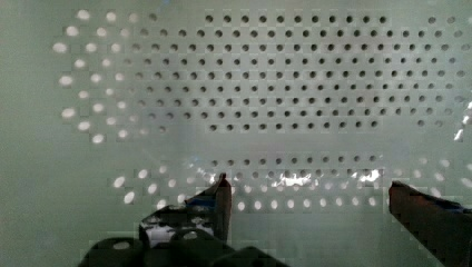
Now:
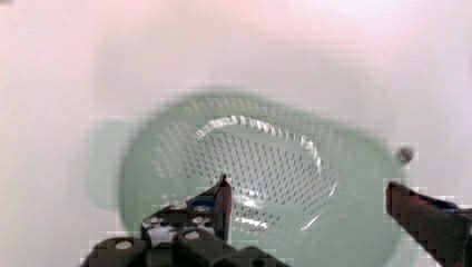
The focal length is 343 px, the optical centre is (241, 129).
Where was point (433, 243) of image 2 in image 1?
on the gripper
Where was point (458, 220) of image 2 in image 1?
on the gripper
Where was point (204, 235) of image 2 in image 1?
on the gripper
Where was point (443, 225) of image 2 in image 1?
on the gripper
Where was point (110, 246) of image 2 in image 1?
on the gripper
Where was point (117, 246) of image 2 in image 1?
on the gripper
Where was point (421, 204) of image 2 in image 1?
on the gripper
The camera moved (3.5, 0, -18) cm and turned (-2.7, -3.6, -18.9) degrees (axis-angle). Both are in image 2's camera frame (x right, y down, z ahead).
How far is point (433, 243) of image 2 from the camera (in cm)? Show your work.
In image 1: it moves with the camera, so can't triangulate
Depth ≈ 13.4 cm
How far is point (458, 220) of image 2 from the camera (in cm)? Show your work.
In image 1: it moves with the camera, so can't triangulate
Depth ≈ 12.0 cm
